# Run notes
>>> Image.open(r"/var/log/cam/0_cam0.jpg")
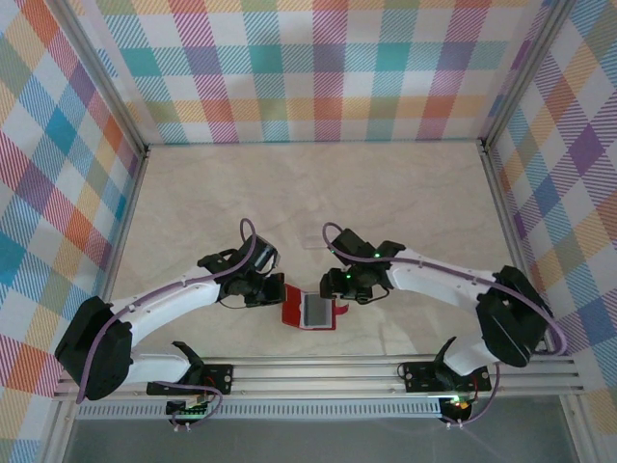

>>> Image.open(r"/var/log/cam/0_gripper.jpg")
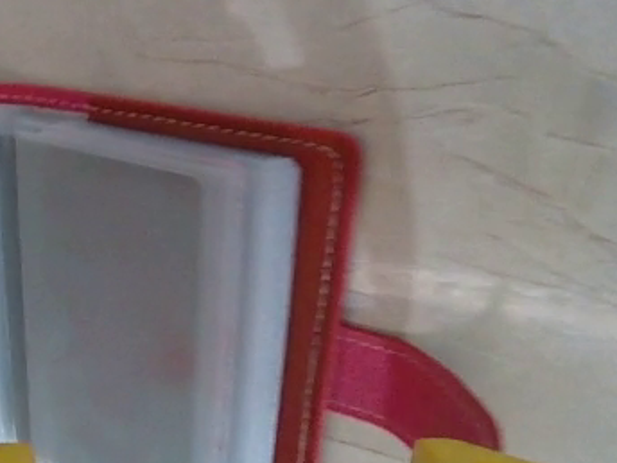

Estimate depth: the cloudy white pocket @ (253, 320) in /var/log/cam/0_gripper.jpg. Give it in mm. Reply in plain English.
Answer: Estimated at 144mm.
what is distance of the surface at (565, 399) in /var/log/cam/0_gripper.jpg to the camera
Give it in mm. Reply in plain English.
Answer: About 144mm from the camera.
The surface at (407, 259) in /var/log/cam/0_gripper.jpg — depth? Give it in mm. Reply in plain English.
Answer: About 141mm from the camera.
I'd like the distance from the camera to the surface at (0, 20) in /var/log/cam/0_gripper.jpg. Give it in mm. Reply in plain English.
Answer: The surface at (0, 20) in /var/log/cam/0_gripper.jpg sits about 146mm away.
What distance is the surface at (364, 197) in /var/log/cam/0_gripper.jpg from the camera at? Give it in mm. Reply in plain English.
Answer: I'd say 139mm.
